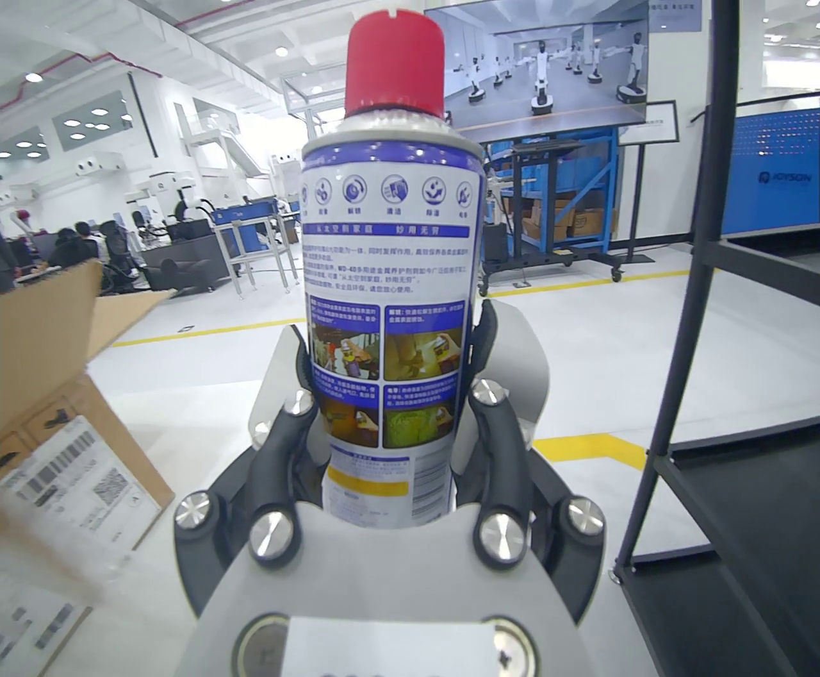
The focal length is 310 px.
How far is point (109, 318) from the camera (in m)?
0.28
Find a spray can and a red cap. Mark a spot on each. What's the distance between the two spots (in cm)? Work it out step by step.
Spray can: at (391, 186), depth ~ 7.8 cm
Red cap: at (394, 55), depth ~ 8.3 cm
Offset in the image plane ~ 4.2 cm
Depth offset = 8.3 - 7.8 = 0.5 cm
Distance = sqrt(offset in the image plane**2 + depth offset**2) = sqrt(4.2**2 + 0.5**2) = 4.2 cm
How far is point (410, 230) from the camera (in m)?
0.08
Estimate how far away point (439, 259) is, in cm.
8.5
